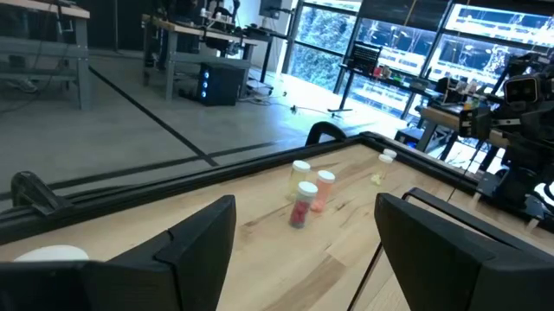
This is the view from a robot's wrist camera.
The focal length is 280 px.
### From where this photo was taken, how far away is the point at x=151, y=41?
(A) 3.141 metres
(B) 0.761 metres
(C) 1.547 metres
A

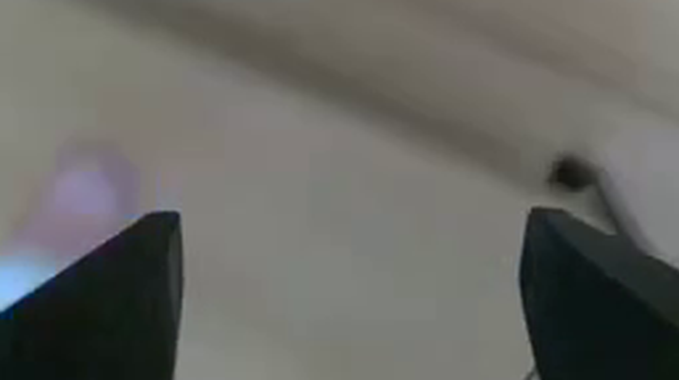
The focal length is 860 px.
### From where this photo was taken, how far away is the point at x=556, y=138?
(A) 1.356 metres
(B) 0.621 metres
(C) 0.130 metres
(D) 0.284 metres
D

